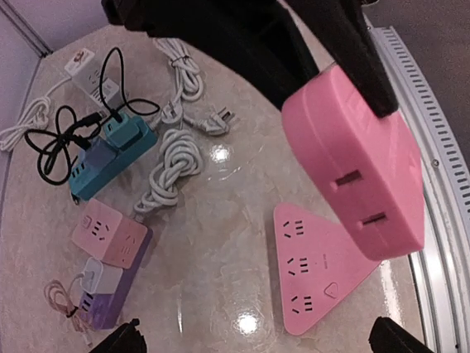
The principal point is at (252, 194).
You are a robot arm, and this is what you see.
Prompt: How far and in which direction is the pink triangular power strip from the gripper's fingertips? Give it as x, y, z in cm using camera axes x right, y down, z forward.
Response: (7.3, 2.3, 20.4)

